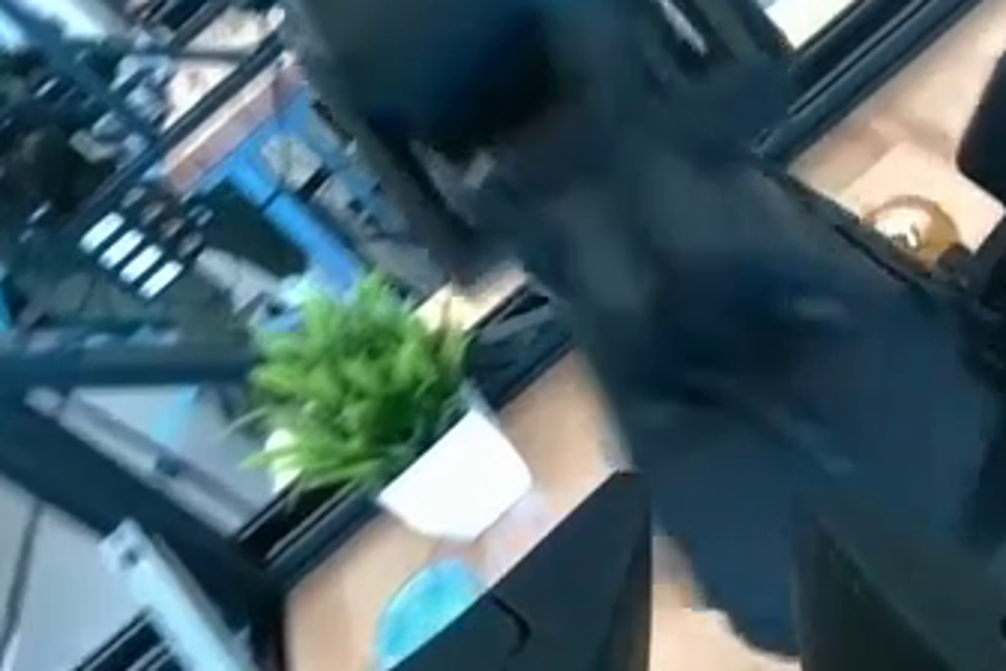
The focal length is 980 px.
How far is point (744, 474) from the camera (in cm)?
16.3
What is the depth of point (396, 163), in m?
0.191
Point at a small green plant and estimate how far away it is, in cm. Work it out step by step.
Location: (360, 372)
Opposite edges: (252, 384), (462, 384)
Size in the image = 462 − 252 = 210 px
Physical size ≈ 10.4 cm
Distance = focal length × physical size ÷ size in the image = 980 × 10.4 ÷ 210 = 48.5 cm
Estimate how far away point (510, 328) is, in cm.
61.6
